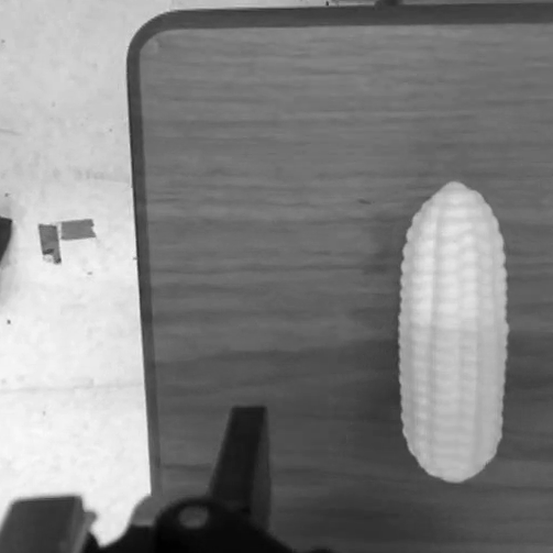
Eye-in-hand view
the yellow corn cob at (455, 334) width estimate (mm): 32
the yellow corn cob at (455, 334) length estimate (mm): 89
